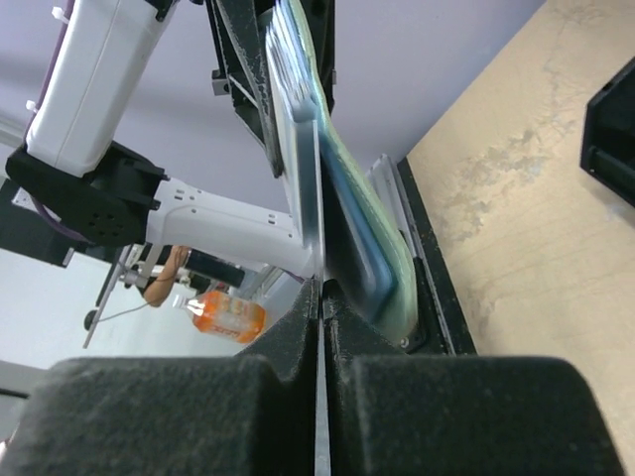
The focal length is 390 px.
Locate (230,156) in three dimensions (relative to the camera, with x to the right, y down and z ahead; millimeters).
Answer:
(-172, -160, 715)

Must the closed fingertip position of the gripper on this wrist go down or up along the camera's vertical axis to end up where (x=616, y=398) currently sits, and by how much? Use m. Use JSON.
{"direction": "down", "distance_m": 0.101}

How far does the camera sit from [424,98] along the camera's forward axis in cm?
65.8

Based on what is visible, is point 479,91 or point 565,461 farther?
point 479,91

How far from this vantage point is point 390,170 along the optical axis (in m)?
0.712

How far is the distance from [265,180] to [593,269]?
22.15 inches

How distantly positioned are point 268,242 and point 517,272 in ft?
0.885

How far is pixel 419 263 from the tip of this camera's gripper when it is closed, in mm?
418

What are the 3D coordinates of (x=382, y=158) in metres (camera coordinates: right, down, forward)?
(0.111, -0.162, 0.744)

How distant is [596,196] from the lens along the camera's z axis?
1.183 ft

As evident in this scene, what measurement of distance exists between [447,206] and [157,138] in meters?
0.505

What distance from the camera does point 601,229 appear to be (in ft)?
1.134

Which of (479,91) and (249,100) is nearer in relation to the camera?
(249,100)

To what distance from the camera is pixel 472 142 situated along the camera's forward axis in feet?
1.790

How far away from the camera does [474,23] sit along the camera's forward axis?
57.7 centimetres

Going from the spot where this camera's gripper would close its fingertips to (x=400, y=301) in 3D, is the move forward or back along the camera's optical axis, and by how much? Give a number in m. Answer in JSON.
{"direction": "back", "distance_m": 0.023}

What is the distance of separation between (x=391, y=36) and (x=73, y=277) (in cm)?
272.2

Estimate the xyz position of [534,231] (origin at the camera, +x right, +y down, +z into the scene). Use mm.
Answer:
(220, -12, 406)

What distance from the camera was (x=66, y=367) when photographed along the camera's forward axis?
0.034m

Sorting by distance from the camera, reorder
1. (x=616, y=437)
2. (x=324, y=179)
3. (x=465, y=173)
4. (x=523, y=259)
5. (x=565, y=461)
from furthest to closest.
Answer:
(x=465, y=173), (x=523, y=259), (x=616, y=437), (x=324, y=179), (x=565, y=461)

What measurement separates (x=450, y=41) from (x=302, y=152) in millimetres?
574

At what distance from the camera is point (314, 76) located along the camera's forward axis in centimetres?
14.2

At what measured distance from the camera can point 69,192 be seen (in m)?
0.355

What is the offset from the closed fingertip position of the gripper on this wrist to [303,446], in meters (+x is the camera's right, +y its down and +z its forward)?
(-0.002, 0.018, -0.085)

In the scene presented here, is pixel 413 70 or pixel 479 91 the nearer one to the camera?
pixel 479 91

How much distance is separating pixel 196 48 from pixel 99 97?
31.0 cm

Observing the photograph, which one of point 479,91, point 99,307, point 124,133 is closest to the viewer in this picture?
point 479,91
